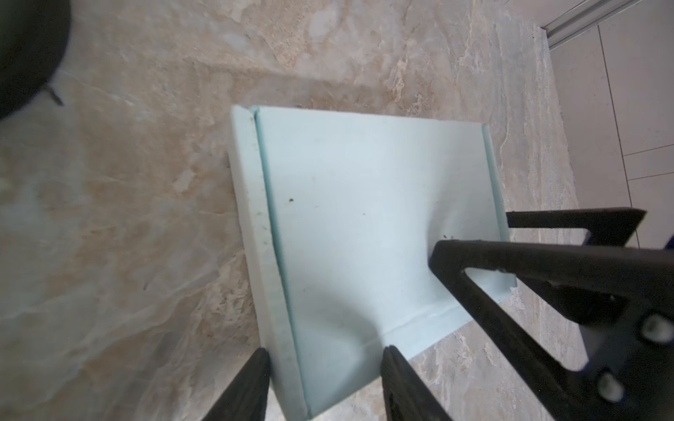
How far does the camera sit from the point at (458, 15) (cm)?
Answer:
about 24.4 cm
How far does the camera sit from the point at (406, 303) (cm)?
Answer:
about 10.7 cm
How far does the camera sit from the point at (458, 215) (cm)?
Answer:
about 13.3 cm
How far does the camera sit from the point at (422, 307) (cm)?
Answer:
about 11.3 cm
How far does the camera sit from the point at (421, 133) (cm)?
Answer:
about 12.5 cm
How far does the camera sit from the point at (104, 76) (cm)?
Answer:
about 9.4 cm
